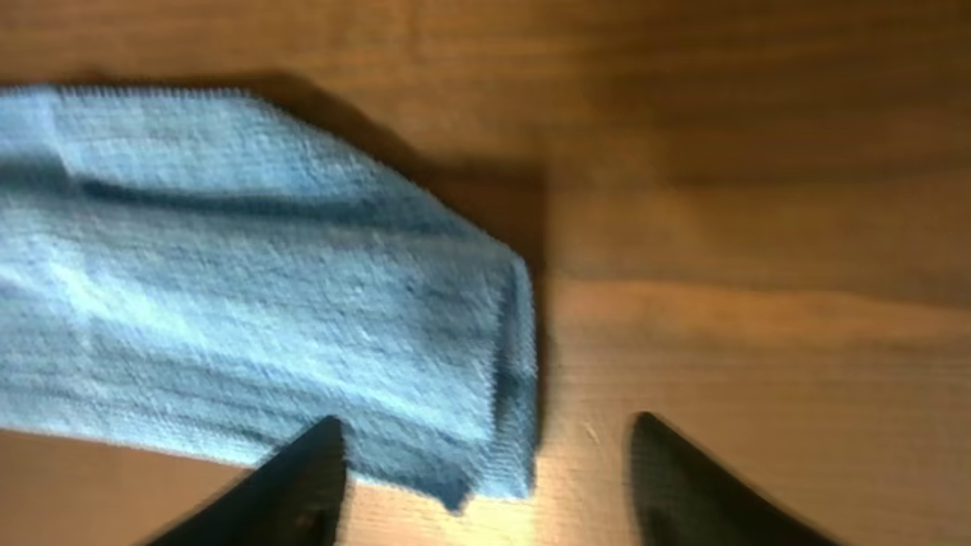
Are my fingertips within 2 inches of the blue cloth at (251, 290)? No.
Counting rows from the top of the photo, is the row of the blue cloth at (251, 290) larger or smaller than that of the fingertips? Smaller.
